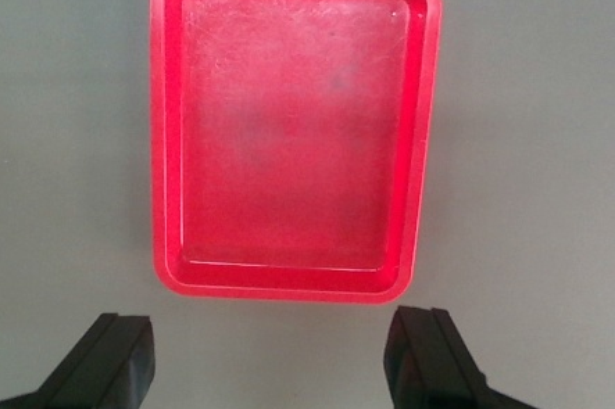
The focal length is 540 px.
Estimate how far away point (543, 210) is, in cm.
56.7
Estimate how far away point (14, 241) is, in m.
0.57
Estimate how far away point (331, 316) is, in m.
0.59
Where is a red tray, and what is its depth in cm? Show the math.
Position in the image: (295, 67)
Edge pixels: (153, 124), (426, 136)
Apparent size = √((426 − 153)² + (136 − 124)²) = 273 px
Actual size ≈ 26.2 cm
Depth = focal length × actual size / apparent size = 540 × 26.2 / 273 = 51.8 cm
